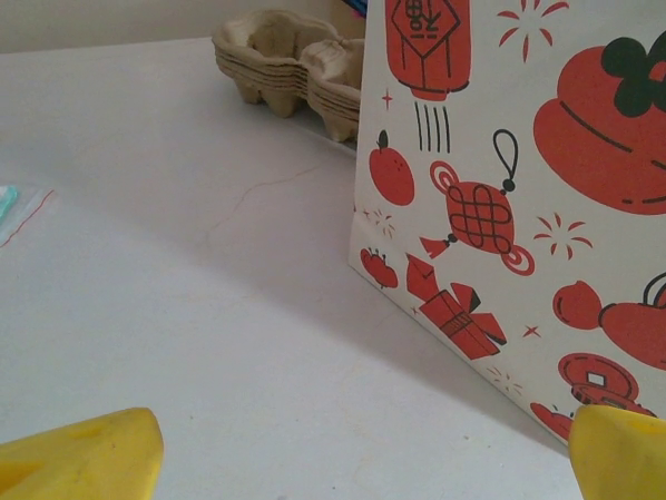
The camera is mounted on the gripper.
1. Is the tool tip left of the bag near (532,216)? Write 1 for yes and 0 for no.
1
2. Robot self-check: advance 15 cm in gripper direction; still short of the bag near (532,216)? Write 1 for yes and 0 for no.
0
